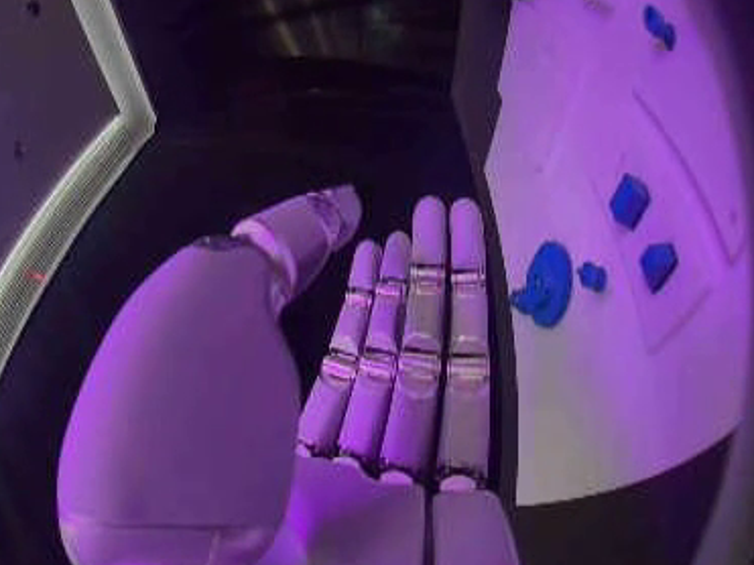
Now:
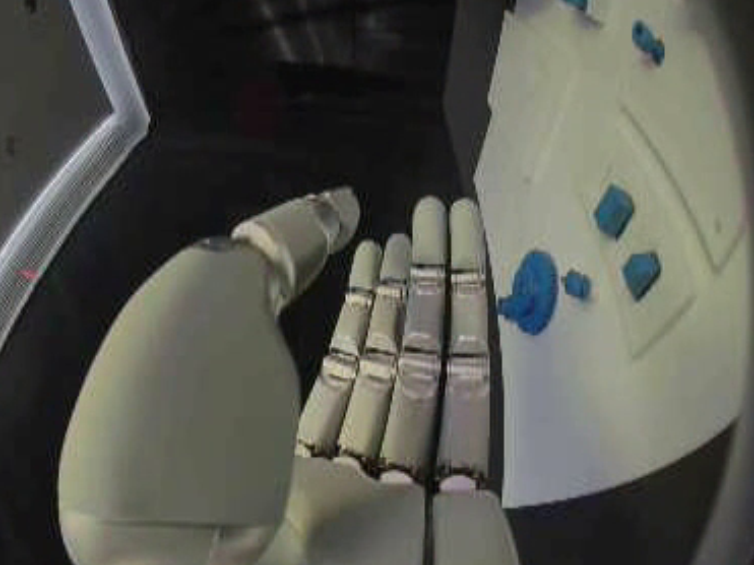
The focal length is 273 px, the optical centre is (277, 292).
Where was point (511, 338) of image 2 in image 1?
[524, 331]
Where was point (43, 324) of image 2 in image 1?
[53, 324]
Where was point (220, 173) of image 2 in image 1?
[227, 170]
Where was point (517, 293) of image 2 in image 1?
[531, 285]
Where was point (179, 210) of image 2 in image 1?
[187, 208]
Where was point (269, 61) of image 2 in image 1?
[274, 57]
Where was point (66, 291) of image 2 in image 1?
[75, 291]
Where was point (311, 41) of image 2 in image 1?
[316, 35]
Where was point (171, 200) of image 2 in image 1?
[179, 198]
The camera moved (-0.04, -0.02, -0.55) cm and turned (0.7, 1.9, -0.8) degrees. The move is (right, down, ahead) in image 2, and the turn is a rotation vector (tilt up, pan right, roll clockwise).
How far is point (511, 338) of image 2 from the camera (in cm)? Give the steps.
Match in image 1: (524, 331)
Lens distortion: too large to triangulate
Estimated depth ≈ 21.5 cm
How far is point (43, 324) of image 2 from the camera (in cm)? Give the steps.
Match in image 1: (53, 324)
Lens distortion: too large to triangulate
Estimated depth ≈ 105.2 cm
